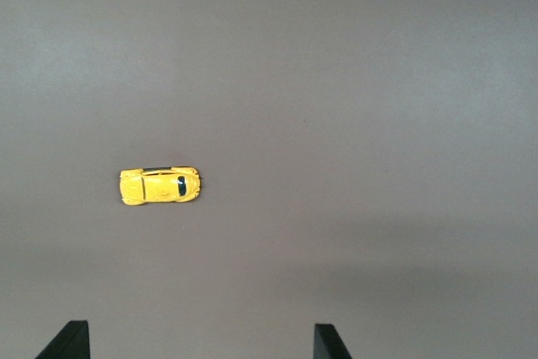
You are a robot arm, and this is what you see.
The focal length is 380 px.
Query: Estimate the yellow beetle car's real width, not how big it looks in the image.
Options: 9.4 cm | 2.1 cm | 4.4 cm
Result: 4.4 cm
Query: Tell me how long the yellow beetle car is, end to end.
Options: 3.1 cm | 19.5 cm | 10.5 cm | 5.7 cm
Result: 10.5 cm
Query: Estimate depth: the yellow beetle car.
Options: 25.0 cm | 49.2 cm
Result: 49.2 cm
